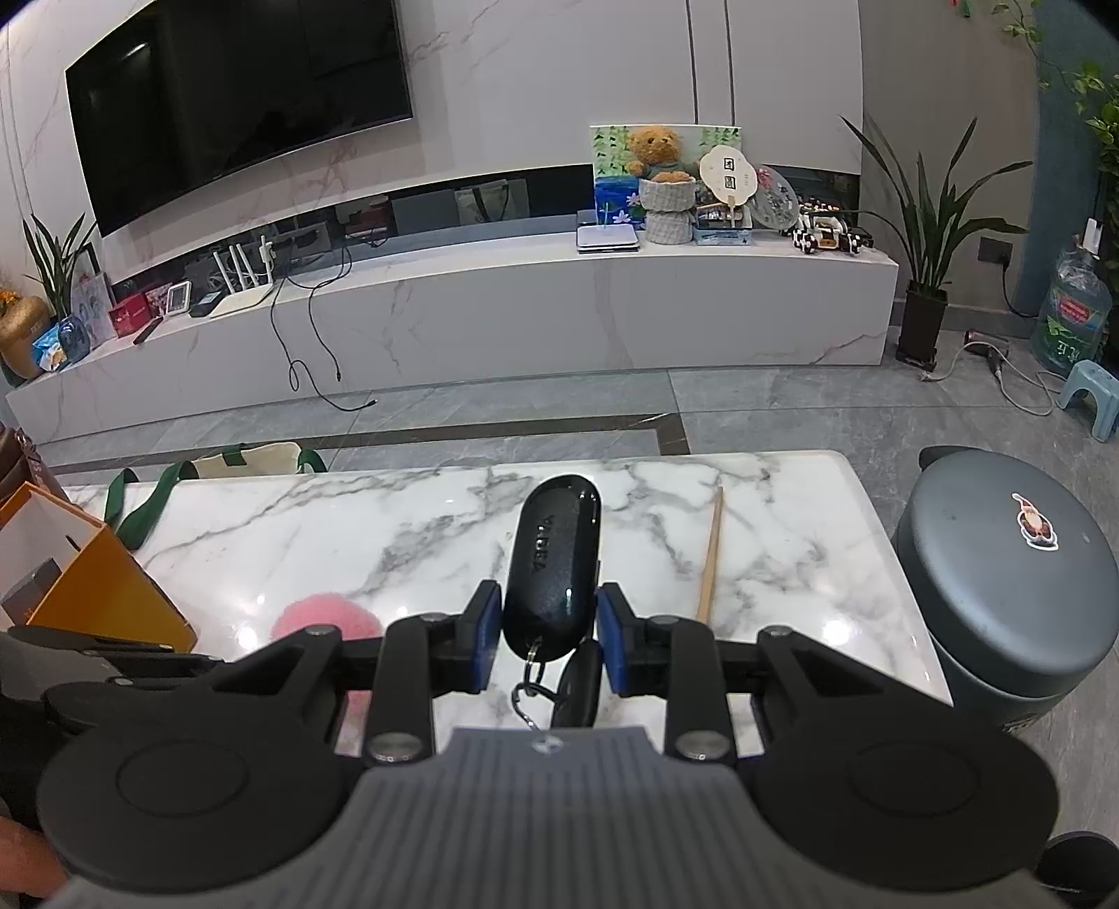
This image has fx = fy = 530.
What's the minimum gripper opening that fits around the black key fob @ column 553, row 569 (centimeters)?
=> 2.4 centimeters.
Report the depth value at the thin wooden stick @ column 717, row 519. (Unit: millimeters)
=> 344 millimeters.
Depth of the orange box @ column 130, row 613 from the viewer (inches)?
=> 9.6 inches.
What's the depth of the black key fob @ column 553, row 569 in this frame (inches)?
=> 5.4 inches.
